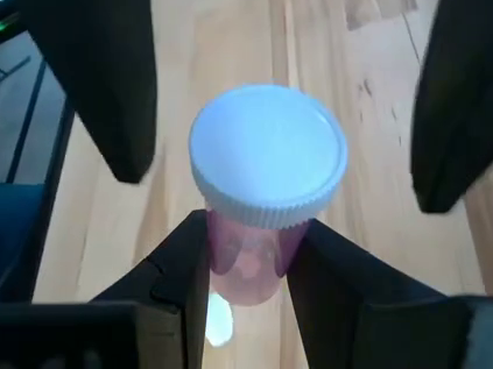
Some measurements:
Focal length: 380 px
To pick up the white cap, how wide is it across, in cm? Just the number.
2.6

